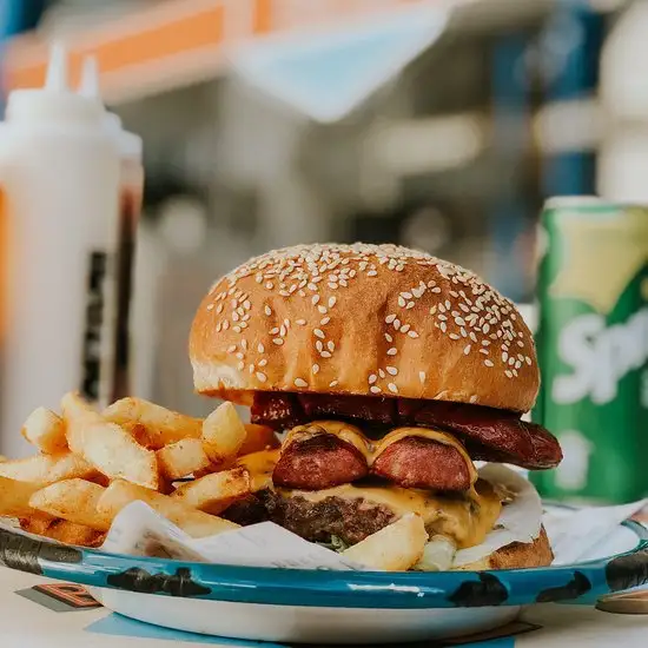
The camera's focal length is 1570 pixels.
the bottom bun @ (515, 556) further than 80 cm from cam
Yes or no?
no
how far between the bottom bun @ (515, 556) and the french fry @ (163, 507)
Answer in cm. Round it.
11 cm
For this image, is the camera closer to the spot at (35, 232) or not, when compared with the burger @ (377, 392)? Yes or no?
no
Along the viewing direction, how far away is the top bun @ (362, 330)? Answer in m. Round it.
0.51 m
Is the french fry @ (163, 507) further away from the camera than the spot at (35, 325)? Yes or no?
no
